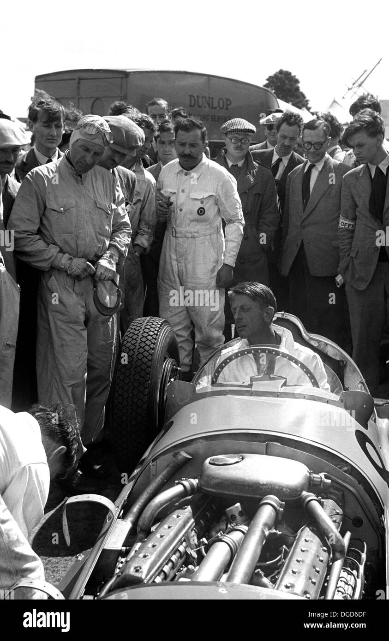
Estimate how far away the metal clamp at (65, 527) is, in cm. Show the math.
Opposite edges: (63, 535), (113, 503)
Physical span ≈ 25.1 cm
Span in the image = √((113 − 63)² + (535 − 503)²) = 59 px
Focal length ≈ 730 px
Depth = focal length × physical span / span in the image = 730 × 25.1 / 59 = 310.6 cm
